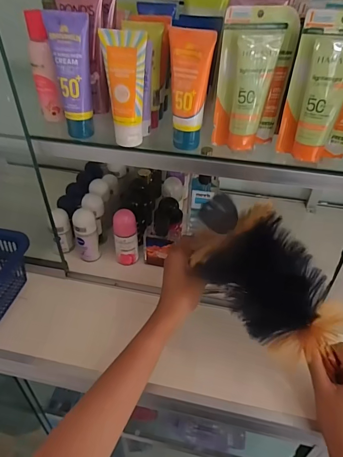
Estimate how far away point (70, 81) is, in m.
0.38
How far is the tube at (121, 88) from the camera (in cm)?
38.3
